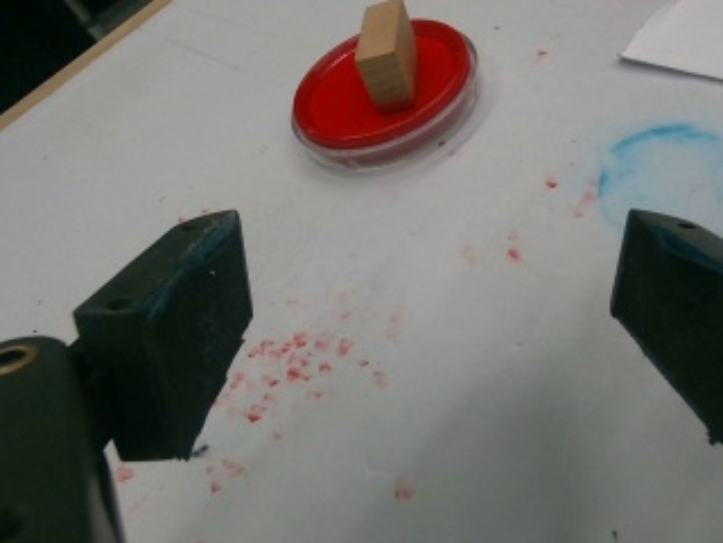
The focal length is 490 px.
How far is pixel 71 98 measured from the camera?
0.351m

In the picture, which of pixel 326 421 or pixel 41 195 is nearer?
pixel 326 421

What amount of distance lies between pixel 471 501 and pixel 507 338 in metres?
0.043

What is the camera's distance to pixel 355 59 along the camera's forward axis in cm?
17.0

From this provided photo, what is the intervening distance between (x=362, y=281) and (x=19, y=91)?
1689 mm

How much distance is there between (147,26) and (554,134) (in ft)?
1.105

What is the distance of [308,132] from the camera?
0.643ft

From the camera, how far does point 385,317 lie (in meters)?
0.151

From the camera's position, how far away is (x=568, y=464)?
0.355ft

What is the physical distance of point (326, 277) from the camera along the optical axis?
170 millimetres

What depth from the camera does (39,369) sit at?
68 millimetres

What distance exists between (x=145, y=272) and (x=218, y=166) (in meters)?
0.164

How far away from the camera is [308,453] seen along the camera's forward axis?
13.6 centimetres

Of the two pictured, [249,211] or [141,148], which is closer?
[249,211]

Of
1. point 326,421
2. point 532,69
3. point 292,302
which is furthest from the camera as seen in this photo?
point 532,69

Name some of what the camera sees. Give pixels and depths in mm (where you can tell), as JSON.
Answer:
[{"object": "small wooden stamp block", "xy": [385, 55], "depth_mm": 165}, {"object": "blue ink ring", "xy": [685, 179]}]

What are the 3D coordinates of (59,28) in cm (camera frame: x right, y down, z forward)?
(-82.9, -67.2, 143.2)

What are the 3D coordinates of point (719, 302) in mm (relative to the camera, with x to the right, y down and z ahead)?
(56, 5, 72)
